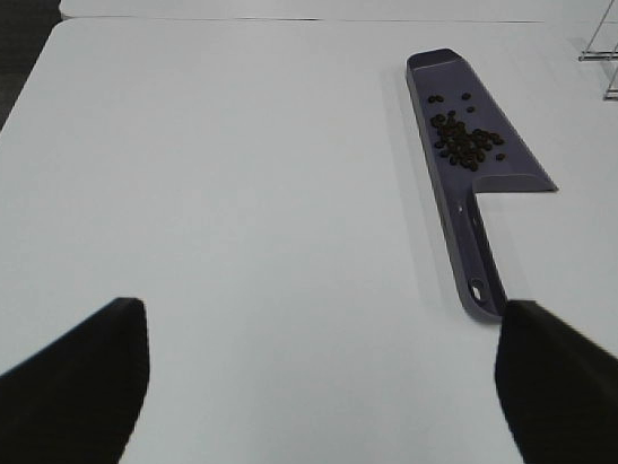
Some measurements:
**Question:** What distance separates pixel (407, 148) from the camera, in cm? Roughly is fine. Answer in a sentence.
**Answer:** The z-distance from the camera to pixel (407, 148) is 51 cm.

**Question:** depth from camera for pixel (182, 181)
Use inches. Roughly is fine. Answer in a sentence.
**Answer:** In this image, the depth of pixel (182, 181) is roughly 19 in.

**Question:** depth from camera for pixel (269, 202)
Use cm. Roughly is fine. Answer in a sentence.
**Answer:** Pixel (269, 202) is at a depth of 46 cm.

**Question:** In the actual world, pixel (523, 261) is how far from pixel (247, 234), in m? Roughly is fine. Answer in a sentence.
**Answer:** The actual distance between pixel (523, 261) and pixel (247, 234) is close to 0.22 m.

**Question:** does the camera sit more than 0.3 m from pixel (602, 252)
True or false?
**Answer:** True.

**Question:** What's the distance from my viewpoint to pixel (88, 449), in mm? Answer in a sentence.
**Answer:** Relative to the camera, pixel (88, 449) sits at a depth of 97 mm.

